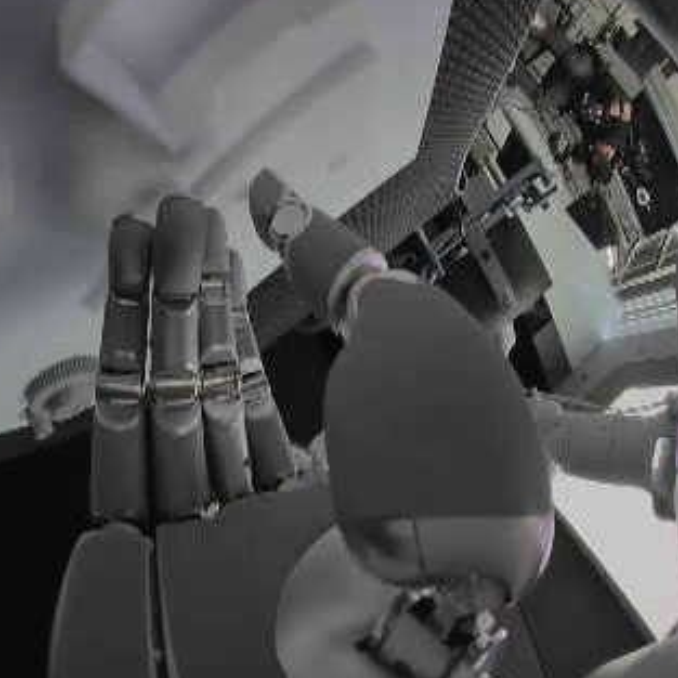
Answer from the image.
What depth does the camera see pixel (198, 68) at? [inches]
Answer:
~2.6 in.
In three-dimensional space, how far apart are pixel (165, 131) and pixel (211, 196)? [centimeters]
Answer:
~4.5 cm.
